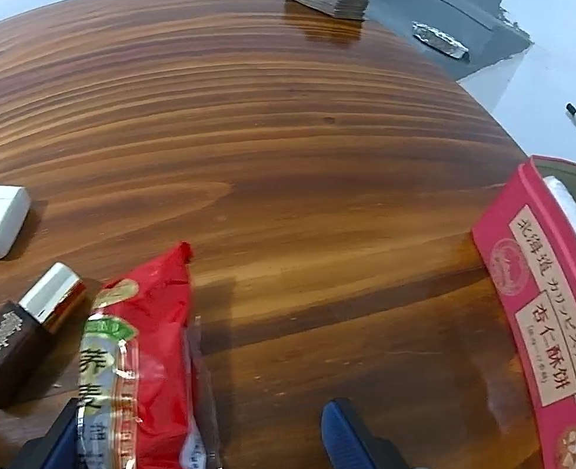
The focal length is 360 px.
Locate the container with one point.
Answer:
[562, 378]

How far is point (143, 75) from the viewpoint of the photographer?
24.0 centimetres

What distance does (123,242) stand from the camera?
0.145 meters

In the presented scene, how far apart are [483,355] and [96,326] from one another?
0.532ft

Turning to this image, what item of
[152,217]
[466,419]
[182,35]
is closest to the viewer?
[466,419]

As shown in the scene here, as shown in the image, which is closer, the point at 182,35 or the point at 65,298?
the point at 65,298

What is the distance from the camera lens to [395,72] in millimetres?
316

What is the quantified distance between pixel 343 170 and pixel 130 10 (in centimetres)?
34.9

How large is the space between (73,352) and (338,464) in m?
0.102

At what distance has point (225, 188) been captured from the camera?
0.175 meters

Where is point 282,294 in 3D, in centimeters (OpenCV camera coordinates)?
(-0.2, 2.4, 14.4)

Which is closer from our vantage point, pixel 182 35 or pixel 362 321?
pixel 362 321

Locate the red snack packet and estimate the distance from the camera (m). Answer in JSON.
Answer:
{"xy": [143, 413], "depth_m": 0.082}

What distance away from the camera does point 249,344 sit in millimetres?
128

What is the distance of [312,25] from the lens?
1.193 feet

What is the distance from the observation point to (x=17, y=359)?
3.55 inches

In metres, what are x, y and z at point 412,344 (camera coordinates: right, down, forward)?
(0.054, 0.043, 0.142)

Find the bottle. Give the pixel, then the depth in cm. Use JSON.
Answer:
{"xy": [20, 337], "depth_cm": 9.2}

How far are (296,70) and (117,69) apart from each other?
14.0cm

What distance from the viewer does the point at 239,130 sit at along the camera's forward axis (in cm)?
20.7
